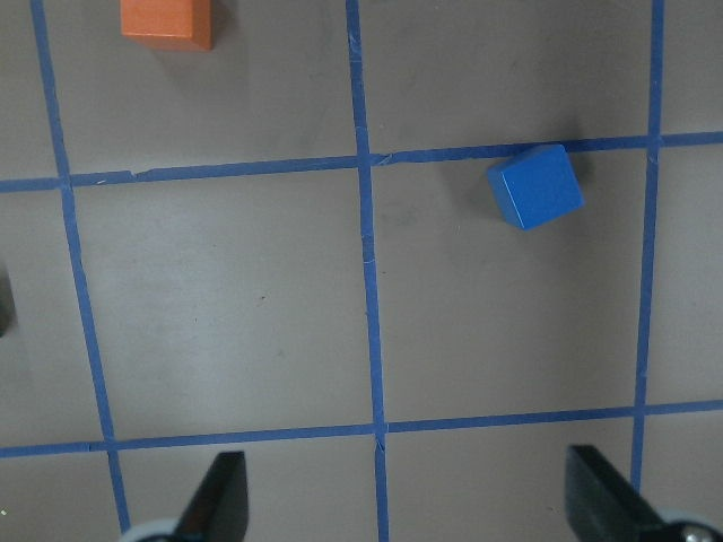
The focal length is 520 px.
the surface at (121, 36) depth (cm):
40.5
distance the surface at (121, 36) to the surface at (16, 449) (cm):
37.9
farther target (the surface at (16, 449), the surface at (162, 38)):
surface at (16, 449)
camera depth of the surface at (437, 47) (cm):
41.0
